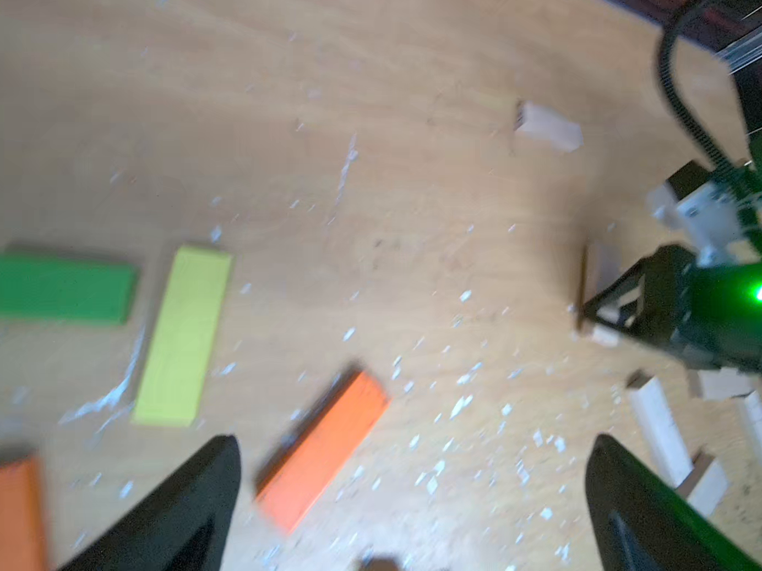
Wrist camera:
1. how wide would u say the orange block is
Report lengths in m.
0.031 metres.
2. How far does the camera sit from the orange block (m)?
0.226 metres.
